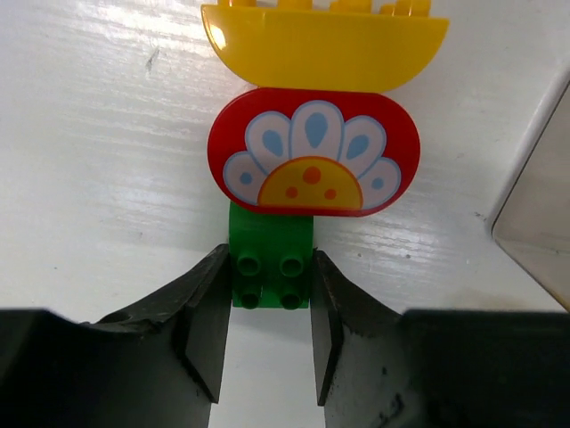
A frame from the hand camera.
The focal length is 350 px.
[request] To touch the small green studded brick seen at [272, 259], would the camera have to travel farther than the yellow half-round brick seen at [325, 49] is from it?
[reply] Yes.
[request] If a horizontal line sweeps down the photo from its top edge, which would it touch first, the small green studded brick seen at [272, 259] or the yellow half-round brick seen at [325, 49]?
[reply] The yellow half-round brick.
